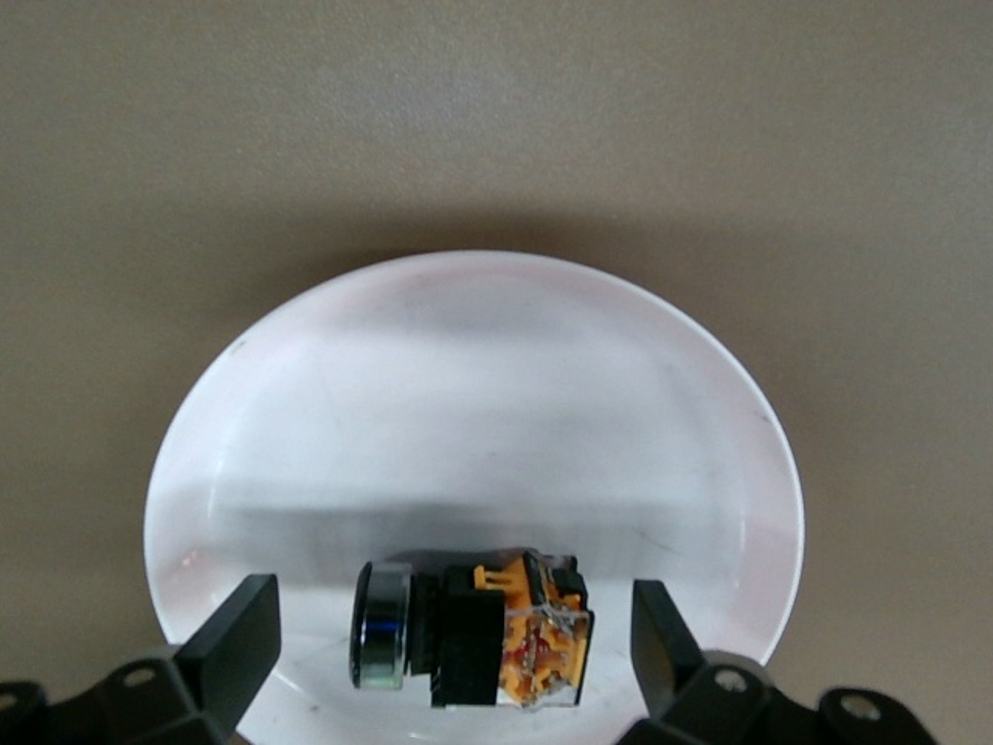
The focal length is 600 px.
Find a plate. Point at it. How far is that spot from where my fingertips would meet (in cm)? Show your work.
Where the fingertips would meet: pixel (460, 593), depth ≈ 16.4 cm
Plate: pixel (460, 399), depth ≈ 17.4 cm
Ahead = object depth - fingertip depth = 17.4 - 16.4 = 1.0 cm
Right of the fingertips ≈ -0.1 cm
Down from the fingertips ≈ -5.3 cm
Total distance = √(ahead² + right² + down²) = √(1.0² + (-0.1)² + (-5.3)²) = 5.4 cm
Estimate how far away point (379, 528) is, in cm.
18.6
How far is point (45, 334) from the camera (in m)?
0.166
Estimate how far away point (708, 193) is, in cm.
16.1
